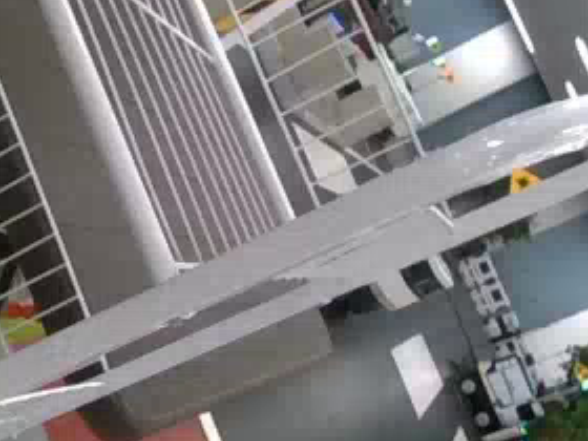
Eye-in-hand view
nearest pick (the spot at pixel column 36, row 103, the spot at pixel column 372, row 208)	The spot at pixel column 372, row 208
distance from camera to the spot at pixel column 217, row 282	32 centimetres
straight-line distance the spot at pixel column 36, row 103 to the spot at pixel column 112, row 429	26 centimetres
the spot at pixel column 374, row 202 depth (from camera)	30 centimetres
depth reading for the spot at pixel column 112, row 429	63 centimetres
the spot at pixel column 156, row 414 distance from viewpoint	65 centimetres
